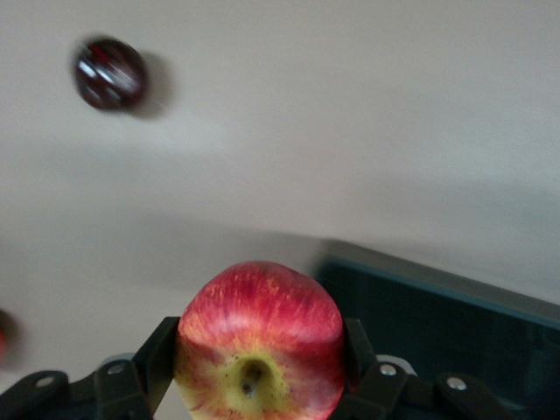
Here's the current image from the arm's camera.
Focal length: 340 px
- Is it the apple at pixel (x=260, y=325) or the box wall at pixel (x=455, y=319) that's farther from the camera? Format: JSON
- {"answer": "box wall"}
